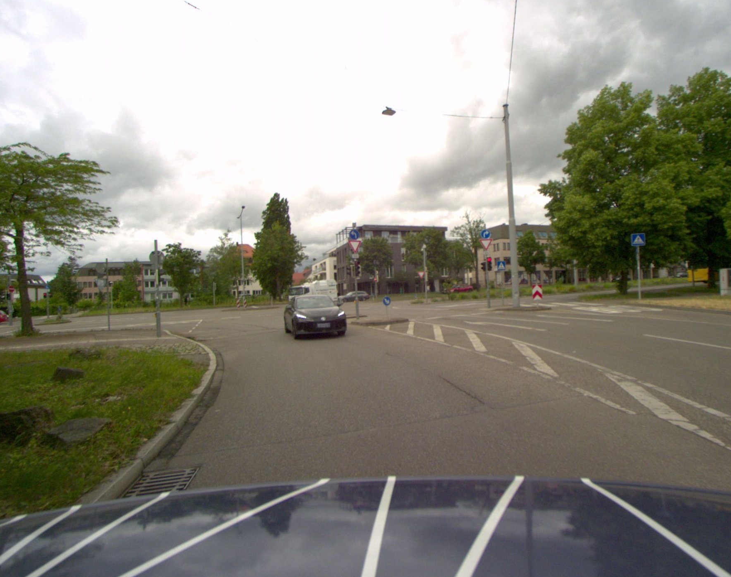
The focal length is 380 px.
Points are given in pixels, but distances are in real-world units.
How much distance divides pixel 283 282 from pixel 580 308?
5106 centimetres

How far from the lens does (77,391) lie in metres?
6.91

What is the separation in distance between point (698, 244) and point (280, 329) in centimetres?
2669

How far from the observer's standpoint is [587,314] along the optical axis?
15.5 m

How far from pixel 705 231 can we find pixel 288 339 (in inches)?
1136

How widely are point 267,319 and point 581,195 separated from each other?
23.5m

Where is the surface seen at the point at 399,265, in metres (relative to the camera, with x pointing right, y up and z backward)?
(7.27, 4.70, -76.09)

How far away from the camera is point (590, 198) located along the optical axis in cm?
2283

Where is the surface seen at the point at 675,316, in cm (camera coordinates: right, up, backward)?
(1113, -102, -1271)

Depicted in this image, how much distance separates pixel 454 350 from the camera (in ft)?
30.7

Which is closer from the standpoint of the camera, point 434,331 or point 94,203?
point 434,331

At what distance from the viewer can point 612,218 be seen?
71.4ft

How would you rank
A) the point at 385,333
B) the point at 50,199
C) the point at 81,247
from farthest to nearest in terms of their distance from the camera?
1. the point at 81,247
2. the point at 50,199
3. the point at 385,333

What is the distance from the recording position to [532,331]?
462 inches

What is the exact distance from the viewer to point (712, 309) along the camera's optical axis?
12.7 meters

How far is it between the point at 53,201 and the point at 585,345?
2223 cm

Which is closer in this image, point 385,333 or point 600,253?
point 385,333

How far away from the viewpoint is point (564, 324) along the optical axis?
12.8 metres

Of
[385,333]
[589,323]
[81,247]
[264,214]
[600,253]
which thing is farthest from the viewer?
[264,214]

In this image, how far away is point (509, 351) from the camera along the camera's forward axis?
8587mm

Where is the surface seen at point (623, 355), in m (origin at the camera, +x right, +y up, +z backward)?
(5.36, -1.38, -7.40)

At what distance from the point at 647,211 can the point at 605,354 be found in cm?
1864

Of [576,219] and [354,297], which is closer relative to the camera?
[576,219]
